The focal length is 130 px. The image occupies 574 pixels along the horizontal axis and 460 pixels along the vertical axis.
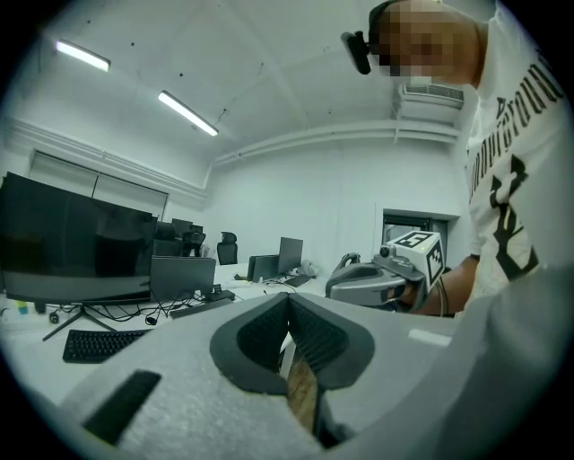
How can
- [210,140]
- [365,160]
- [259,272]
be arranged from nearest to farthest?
[259,272] < [365,160] < [210,140]

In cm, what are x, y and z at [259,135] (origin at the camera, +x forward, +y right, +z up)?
(267.3, -62.3, 207.9)

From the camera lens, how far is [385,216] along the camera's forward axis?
5.930ft

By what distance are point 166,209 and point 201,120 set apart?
7.550 ft

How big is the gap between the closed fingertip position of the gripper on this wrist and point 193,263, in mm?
804

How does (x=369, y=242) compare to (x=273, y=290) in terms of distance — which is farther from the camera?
(x=369, y=242)

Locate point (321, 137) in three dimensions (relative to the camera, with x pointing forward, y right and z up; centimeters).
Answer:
(191.4, 54.6, 144.3)

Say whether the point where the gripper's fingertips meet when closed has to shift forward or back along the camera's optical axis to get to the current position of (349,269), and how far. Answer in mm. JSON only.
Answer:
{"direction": "forward", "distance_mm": 93}

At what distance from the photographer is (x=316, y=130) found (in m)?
1.847

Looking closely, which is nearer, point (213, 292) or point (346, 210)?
point (213, 292)

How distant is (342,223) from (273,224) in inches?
45.63

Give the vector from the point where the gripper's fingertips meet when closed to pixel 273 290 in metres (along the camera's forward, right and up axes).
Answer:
(0.994, -0.124, -0.488)

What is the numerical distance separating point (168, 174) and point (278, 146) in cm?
236.6

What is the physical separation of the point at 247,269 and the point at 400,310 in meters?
1.674

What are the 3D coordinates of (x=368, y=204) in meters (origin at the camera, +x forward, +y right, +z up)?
(1.747, 1.145, 0.332)

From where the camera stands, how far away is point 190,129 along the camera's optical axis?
2331 mm

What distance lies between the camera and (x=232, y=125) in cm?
239.2

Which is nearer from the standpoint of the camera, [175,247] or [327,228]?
[175,247]

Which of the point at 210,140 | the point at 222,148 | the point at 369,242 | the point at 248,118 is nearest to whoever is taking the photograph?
the point at 369,242

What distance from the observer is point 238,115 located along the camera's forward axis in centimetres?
214.8

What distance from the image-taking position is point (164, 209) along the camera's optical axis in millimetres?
2701

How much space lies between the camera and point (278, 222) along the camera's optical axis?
2372mm

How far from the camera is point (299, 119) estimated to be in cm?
218.1

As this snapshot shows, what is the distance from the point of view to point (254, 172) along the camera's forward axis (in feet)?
9.413

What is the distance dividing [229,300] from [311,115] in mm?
2942

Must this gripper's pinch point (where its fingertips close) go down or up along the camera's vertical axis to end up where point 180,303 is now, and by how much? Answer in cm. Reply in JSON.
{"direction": "down", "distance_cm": 36.5}

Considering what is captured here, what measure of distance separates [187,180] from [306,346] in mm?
3856
